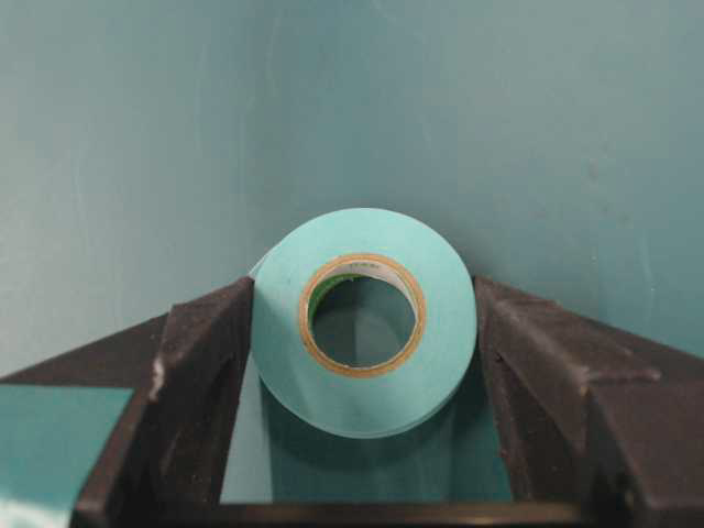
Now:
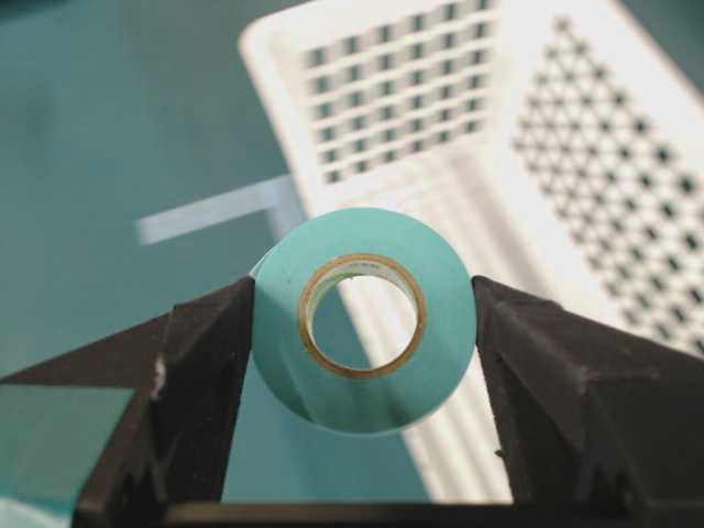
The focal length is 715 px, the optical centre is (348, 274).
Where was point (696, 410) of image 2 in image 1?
on the gripper
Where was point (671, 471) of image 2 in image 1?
on the gripper
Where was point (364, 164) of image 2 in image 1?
out of view
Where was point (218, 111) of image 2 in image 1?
out of view
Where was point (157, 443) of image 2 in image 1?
on the gripper
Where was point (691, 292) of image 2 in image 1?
out of view
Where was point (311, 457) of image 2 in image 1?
out of view
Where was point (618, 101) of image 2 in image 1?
out of view
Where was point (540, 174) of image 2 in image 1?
out of view
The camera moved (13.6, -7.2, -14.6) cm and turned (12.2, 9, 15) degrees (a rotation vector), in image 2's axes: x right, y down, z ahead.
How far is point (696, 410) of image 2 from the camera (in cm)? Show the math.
Match in image 1: it moves with the camera, so can't triangulate
Depth ≈ 8.2 cm
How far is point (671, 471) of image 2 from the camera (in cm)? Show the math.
Match in image 1: it moves with the camera, so can't triangulate
Depth ≈ 7.6 cm
